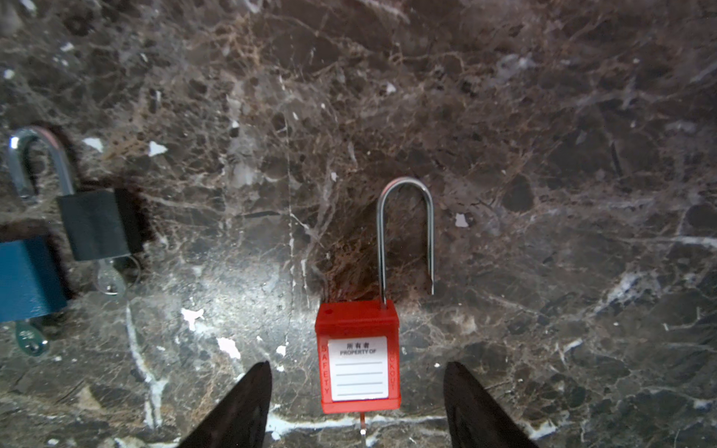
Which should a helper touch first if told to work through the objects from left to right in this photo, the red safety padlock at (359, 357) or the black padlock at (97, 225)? the black padlock
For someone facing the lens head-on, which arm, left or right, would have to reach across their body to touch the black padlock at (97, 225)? left
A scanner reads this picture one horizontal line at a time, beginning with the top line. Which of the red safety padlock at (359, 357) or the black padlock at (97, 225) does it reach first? the black padlock
